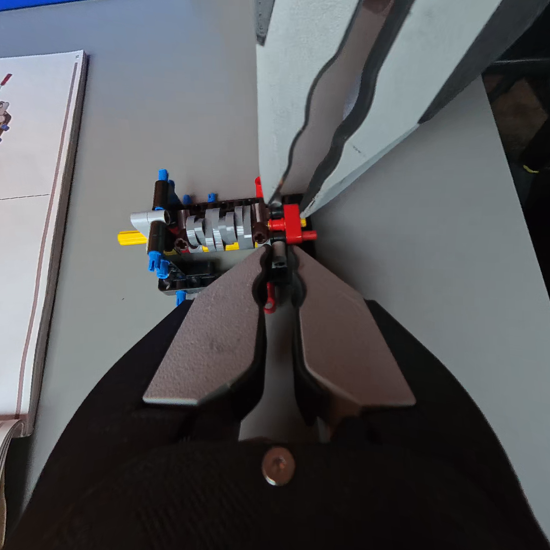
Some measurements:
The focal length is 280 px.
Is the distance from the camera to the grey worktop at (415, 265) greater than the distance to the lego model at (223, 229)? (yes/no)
Yes.
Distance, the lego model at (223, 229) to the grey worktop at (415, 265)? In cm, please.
About 11.2 cm.
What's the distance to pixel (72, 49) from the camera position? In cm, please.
About 22.9 cm.
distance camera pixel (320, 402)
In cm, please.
About 7.0 cm.
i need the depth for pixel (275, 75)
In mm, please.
About 98 mm.
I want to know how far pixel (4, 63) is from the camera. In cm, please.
About 22.0 cm.
